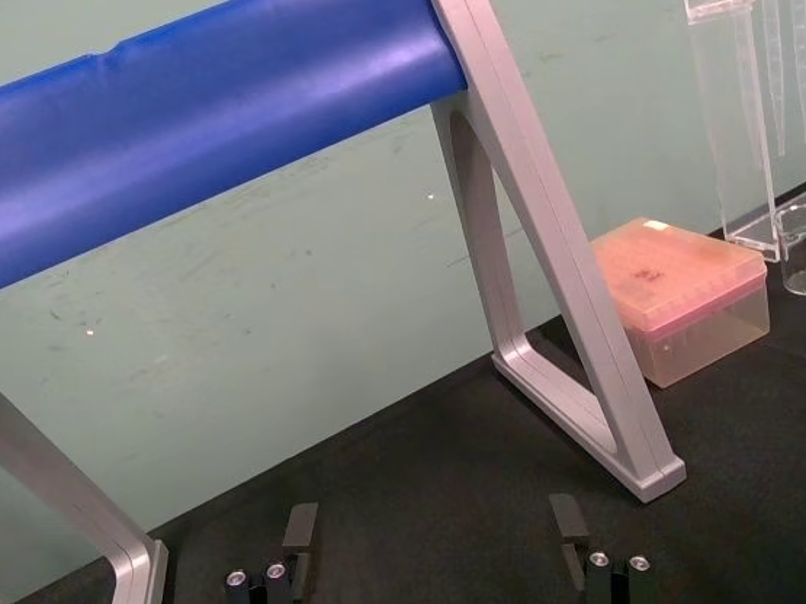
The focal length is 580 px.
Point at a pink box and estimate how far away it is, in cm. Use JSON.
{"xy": [678, 295], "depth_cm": 29.3}
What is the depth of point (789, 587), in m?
0.209
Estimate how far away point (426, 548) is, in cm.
29.4
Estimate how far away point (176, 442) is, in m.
0.678
